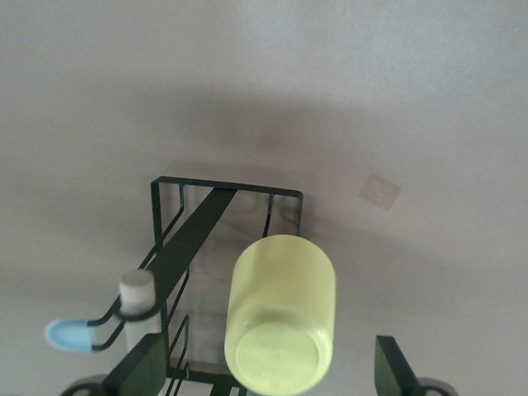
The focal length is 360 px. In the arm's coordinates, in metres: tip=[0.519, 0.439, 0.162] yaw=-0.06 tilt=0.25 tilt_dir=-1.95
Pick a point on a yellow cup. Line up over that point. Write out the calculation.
Yellow cup: at (282, 318)
Spot straight below the gripper: (279, 315)
Error right in the image: about 0.002 m
Error up in the image: about -0.001 m
Image right, in the arm's axes = (cos(yaw), sin(yaw)) = (cos(-0.06), sin(-0.06)) = (0.998, -0.060)
Image up, in the arm's axes = (-sin(yaw), cos(yaw)) = (0.060, 0.998)
Move = error right * image right + error up * image up = 0.002 * (0.998, -0.060) + (-0.001) * (0.060, 0.998) = (0.002, -0.001) m
Goal = tip + move = (0.519, 0.439) + (0.002, -0.001) = (0.521, 0.438) m
Length of the move = sqrt(0.002^2 + (-0.001)^2) = 0.002 m
Lined up to begin with (within 0.02 m)? 0.002 < 0.02, so yes
